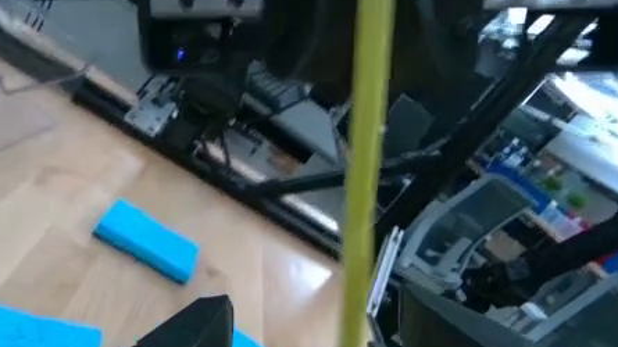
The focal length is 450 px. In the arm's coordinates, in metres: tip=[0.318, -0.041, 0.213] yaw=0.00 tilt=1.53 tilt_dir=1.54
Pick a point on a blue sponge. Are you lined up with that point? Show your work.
Blue sponge: pixel (125, 229)
Where the gripper would land if lowered vertically: below the image
Error right in the image ≈ -0.058 m
Error up in the image ≈ 0.318 m
Image right, in the arm's axes = (cos(yaw), sin(yaw)) = (cos(0.00), sin(0.00)) = (1.000, 0.000)
Image up, in the arm's axes = (-sin(yaw), cos(yaw)) = (0.000, 1.000)
Move = error right · image right + error up · image up = -0.058 · (1.000, 0.000) + 0.318 · (0.000, 1.000) = (-0.058, 0.318) m
Target = tip + move = (0.318, -0.041) + (-0.058, 0.318) = (0.260, 0.277) m
Length of the move = √((-0.058)² + 0.318²) = 0.323 m
Lined up (within 0.02 m)? 0.323 ≥ 0.02, so no
